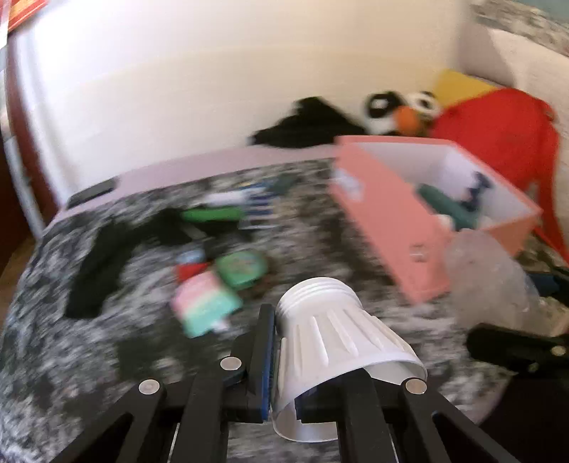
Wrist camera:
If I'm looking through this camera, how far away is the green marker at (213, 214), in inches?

16 inches

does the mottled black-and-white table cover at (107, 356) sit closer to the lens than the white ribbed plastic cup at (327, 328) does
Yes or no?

no

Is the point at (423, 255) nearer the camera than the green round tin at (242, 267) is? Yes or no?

yes

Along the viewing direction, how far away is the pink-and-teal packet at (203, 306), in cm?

30 centimetres

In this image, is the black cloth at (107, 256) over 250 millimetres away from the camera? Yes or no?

yes

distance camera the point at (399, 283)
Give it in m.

0.34 metres

